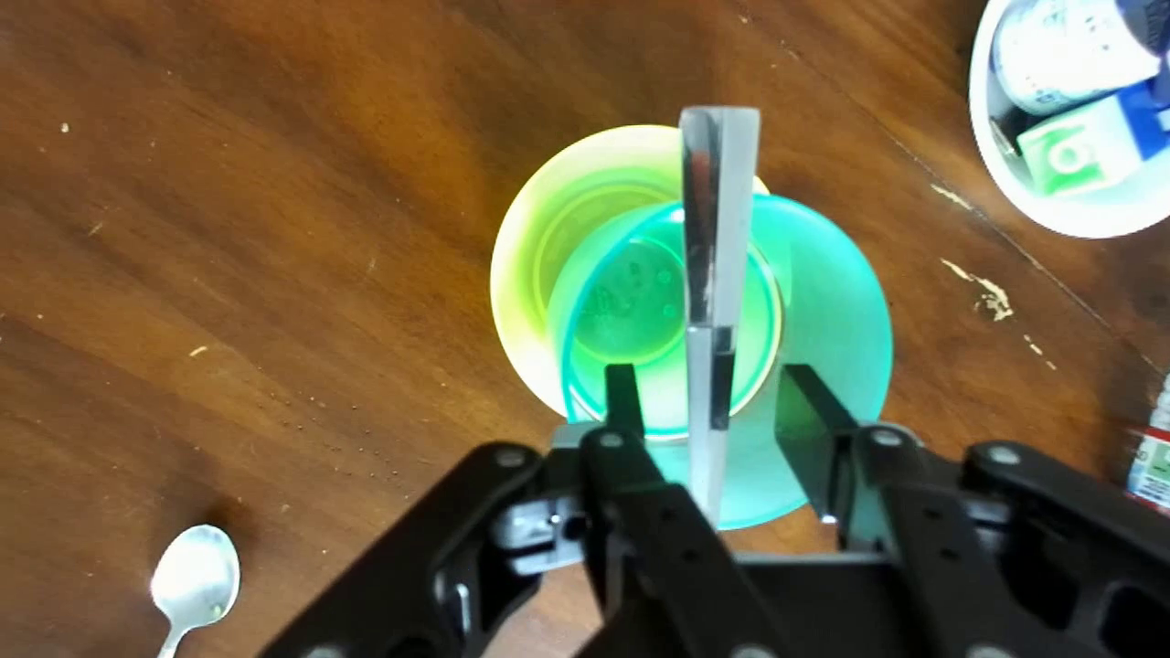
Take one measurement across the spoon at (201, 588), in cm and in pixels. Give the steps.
True span: about 4.0 cm
Edge pixels: (150, 595), (239, 584)
Span in the image = sqrt((239 - 150)^2 + (595 - 584)^2) = 90 px
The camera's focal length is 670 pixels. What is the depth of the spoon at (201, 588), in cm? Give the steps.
Distance from the camera = focal length * true span / span in the image = 670 * 4.0 / 90 = 29.8 cm
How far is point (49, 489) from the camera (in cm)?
28.4
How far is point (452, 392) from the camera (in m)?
0.304
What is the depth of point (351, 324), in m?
0.292
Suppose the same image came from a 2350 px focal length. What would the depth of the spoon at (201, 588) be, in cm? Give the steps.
Distance from the camera = focal length * true span / span in the image = 2350 * 4.0 / 90 = 104.4 cm
